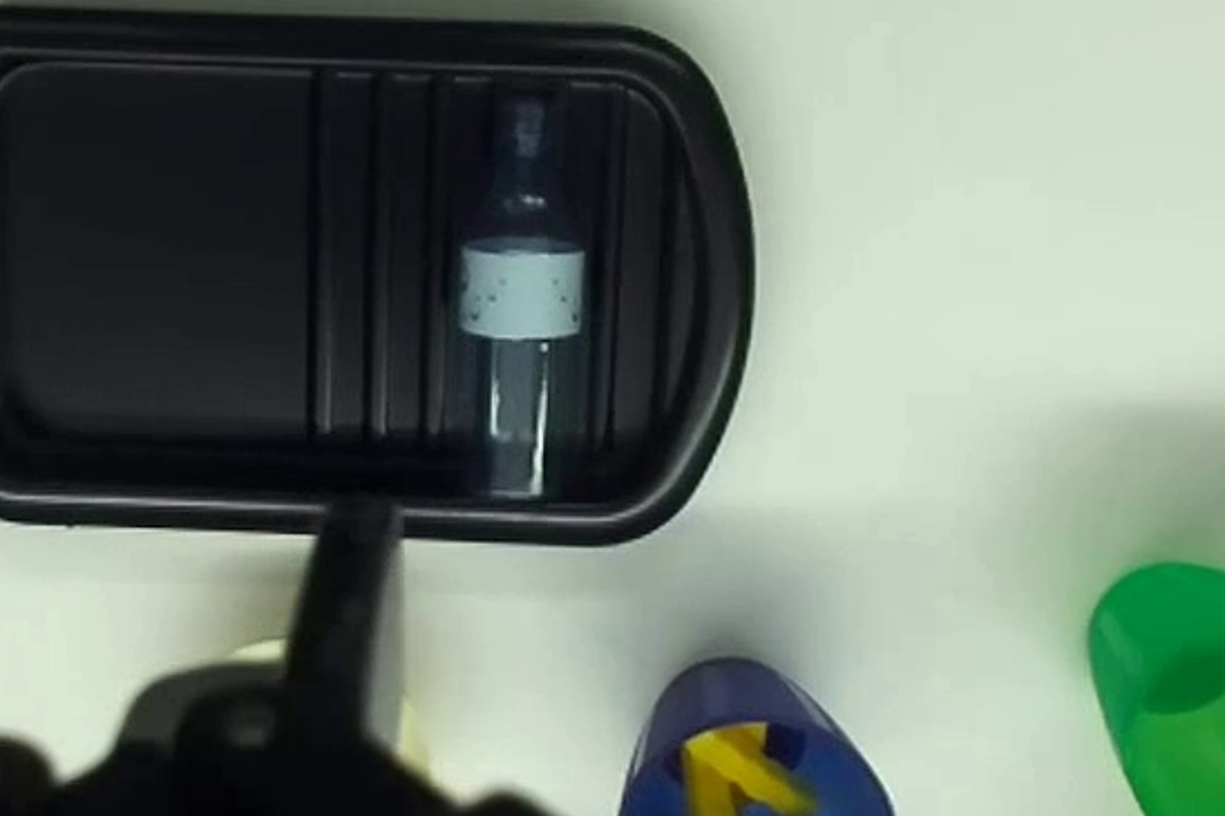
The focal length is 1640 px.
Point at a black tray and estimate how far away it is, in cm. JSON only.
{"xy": [179, 186], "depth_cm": 50.5}
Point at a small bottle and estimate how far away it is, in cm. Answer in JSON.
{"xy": [517, 309], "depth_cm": 47.0}
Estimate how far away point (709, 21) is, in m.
0.488
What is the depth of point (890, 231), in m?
0.500
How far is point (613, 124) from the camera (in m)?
0.490
